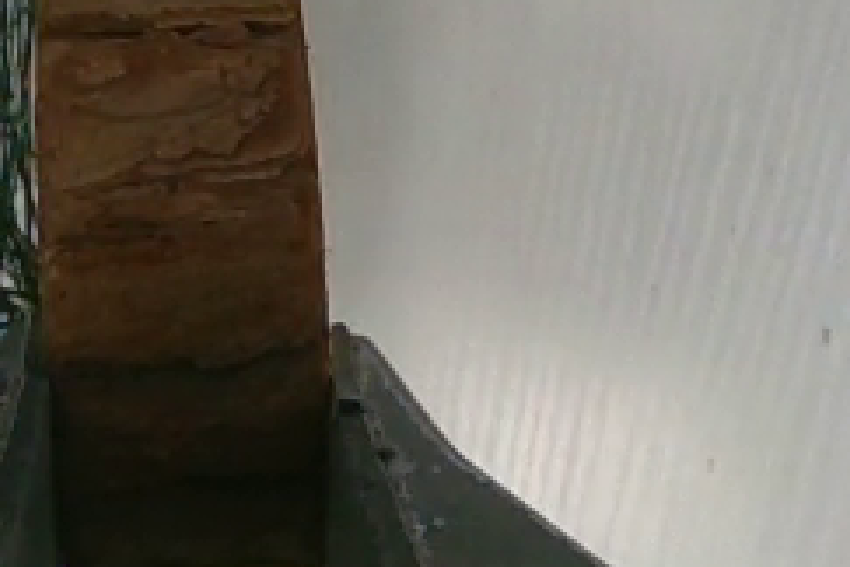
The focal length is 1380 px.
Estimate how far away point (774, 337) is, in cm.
22.4
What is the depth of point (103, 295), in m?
0.122
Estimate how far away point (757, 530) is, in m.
0.228
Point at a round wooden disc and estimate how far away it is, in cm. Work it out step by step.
Pixel: (187, 302)
Opposite edges: (44, 280), (323, 266)
Span in pixels = sqrt((323 - 44)**2 + (280 - 266)**2) = 279 px
Physical span ~ 2.5 cm
Distance = focal length * physical span / span in pixels = 1380 * 2.5 / 279 = 12.4 cm
